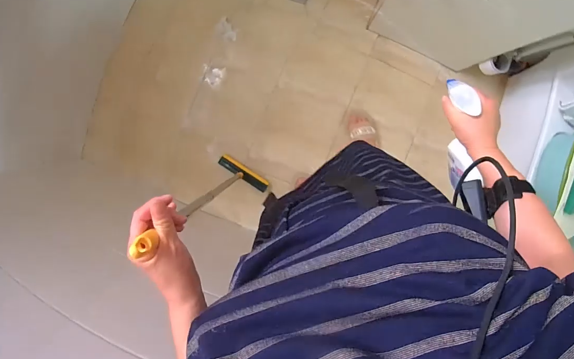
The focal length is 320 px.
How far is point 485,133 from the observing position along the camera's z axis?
397 mm

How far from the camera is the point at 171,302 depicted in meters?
0.340

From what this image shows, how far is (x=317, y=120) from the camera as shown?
1256 millimetres

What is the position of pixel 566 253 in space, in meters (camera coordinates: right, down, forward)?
(0.326, 0.085, 0.265)

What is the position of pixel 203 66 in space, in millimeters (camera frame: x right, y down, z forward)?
(-359, -471, 1263)

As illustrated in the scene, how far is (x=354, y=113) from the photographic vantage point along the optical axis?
1.242 metres

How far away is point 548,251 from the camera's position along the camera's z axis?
27.5cm

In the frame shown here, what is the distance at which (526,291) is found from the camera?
0.517ft

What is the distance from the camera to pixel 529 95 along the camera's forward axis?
1003 mm

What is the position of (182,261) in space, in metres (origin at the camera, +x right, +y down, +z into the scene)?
(-0.117, 0.087, 0.332)

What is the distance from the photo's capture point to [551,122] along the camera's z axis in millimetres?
806

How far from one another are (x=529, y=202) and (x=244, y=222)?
3.515 ft

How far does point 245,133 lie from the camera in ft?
4.173

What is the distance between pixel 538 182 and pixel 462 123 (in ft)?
2.321
